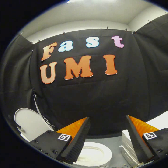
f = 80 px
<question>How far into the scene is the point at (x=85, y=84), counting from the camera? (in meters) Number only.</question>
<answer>1.006</answer>
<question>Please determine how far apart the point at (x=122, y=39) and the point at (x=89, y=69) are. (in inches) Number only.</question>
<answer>32.5</answer>
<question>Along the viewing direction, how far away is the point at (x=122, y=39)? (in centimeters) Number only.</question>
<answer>92.5</answer>
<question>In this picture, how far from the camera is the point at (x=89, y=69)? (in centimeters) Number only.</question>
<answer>99.1</answer>
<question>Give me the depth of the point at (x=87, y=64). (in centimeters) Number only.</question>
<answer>99.4</answer>
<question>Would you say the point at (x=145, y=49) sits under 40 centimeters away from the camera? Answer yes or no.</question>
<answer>No.</answer>
